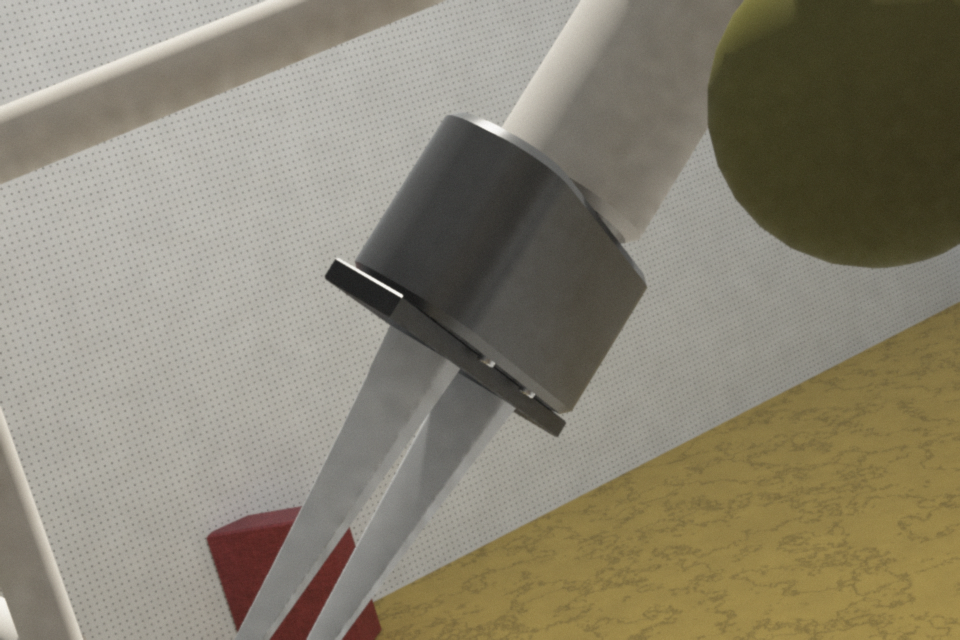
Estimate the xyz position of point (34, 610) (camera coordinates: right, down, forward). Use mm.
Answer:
(-71, 46, 236)

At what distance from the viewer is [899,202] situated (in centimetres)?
26.6

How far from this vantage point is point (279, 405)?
8.934 feet

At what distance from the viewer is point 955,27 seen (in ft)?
0.850

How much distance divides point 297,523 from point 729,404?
3.005m

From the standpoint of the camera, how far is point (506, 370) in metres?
0.395

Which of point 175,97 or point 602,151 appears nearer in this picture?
point 175,97

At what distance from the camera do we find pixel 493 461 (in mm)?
2982

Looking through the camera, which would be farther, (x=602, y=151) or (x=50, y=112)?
(x=602, y=151)

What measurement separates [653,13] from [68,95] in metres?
0.201

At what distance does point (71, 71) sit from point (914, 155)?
2.405m

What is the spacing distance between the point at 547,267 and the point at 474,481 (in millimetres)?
2599

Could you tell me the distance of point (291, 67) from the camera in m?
2.728

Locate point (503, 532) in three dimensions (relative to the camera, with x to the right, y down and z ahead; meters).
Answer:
(0.048, 0.431, 2.997)

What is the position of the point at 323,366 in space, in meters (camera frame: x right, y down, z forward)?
(-0.294, 0.087, 2.771)

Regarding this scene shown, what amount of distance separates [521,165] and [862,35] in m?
0.116

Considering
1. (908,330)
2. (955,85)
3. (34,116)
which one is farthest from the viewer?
(908,330)

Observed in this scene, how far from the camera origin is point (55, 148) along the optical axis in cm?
23.1

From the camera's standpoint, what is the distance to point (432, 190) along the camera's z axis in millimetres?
363

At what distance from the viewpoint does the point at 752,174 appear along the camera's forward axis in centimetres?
27.8

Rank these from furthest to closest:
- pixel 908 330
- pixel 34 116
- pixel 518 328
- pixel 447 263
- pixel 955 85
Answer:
pixel 908 330 → pixel 518 328 → pixel 447 263 → pixel 955 85 → pixel 34 116

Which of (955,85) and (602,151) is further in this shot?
(602,151)

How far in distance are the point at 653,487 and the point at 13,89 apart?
1.461 meters
